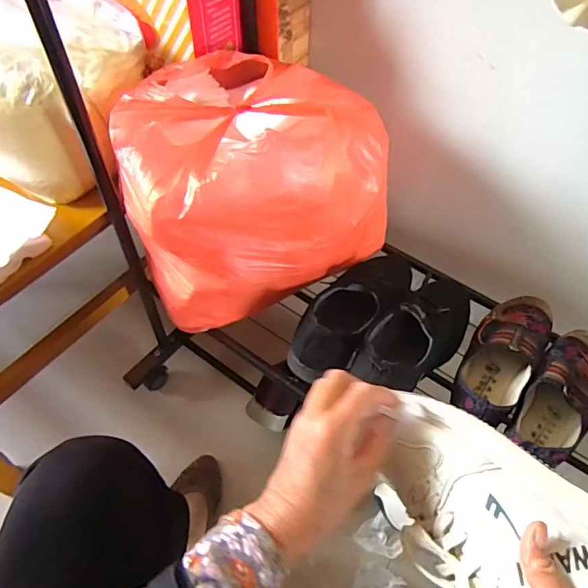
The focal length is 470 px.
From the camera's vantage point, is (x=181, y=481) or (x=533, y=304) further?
(x=181, y=481)

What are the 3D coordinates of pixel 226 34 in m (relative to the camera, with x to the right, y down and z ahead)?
(-0.094, -0.362, 0.668)

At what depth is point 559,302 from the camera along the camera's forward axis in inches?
31.91

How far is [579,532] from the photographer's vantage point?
0.307 m

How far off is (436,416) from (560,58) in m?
0.473

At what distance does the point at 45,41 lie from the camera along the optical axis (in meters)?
0.445

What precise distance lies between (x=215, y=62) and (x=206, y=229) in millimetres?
270

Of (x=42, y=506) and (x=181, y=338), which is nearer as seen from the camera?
(x=42, y=506)

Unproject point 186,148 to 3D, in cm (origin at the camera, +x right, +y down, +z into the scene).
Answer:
(-11.8, -15.9, 52.3)

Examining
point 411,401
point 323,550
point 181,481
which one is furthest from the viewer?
point 323,550

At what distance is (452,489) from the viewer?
0.343m

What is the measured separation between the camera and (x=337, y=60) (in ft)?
2.459

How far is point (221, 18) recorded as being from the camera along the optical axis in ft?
2.112

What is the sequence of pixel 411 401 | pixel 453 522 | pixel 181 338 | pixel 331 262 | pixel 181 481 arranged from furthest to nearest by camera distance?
1. pixel 181 338
2. pixel 181 481
3. pixel 331 262
4. pixel 411 401
5. pixel 453 522

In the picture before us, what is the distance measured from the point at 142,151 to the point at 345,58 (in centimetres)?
39.5

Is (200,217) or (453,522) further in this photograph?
(200,217)

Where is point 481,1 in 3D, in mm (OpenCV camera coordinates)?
(226, -352, 574)

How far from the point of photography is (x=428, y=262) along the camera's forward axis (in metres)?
0.948

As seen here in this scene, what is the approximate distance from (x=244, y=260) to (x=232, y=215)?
0.066 meters

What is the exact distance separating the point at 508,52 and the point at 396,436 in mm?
506

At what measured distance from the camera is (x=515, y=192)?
752mm

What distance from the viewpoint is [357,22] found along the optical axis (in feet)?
2.266

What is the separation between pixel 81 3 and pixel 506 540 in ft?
2.643
